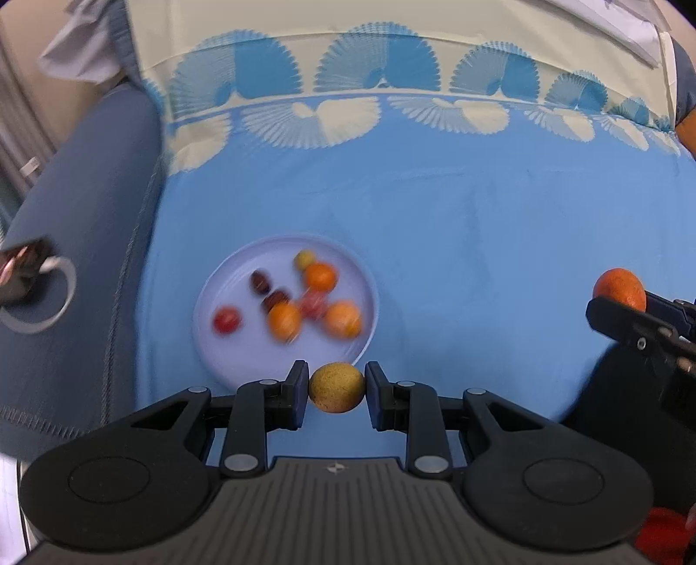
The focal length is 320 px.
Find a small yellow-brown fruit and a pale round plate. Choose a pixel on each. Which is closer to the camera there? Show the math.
Small yellow-brown fruit: at (336, 387), depth ≈ 12.9 cm
Pale round plate: at (218, 352), depth ≈ 32.5 cm
Comparison: 12.9 < 32.5
Closer: small yellow-brown fruit
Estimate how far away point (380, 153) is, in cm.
50.9
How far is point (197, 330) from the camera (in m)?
0.323
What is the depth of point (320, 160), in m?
0.507
